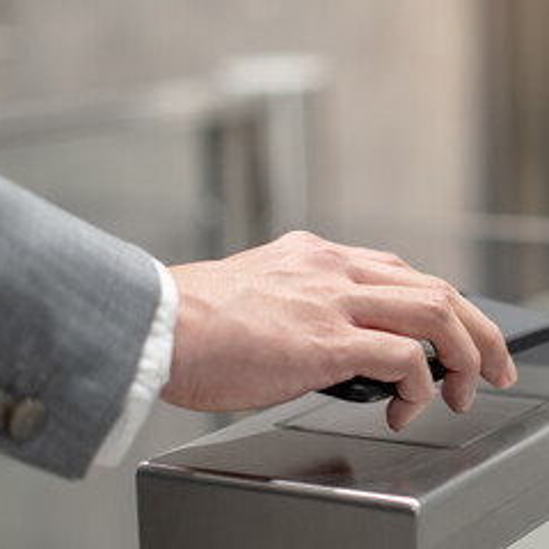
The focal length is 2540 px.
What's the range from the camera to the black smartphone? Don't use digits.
One hundred forty-three centimetres.
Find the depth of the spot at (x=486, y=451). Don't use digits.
One hundred twenty-eight centimetres.
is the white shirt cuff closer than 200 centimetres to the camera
Yes.
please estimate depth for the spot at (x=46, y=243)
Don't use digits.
One hundred twenty centimetres.
